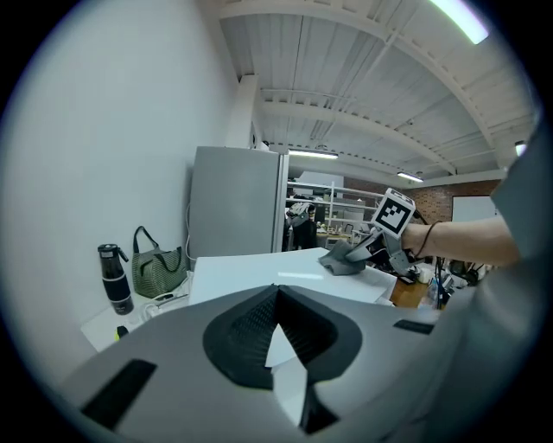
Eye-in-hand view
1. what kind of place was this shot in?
A workshop or lab space
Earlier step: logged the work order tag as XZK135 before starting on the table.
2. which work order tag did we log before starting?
The logged work order tag was XZK135.
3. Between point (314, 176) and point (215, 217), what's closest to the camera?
Point (215, 217), I think.
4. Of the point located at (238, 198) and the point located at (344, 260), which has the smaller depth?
the point located at (344, 260)
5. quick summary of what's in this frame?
A wide-angle view of a white table where a person's arm is by a gripper device with a black-and-white marker cube, next to a grey cloth, with a bag and a black bottle off to the left.
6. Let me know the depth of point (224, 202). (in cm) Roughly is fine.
Close to 81 centimeters.
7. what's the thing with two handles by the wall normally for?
It's a handbag, used for carrying personal items.
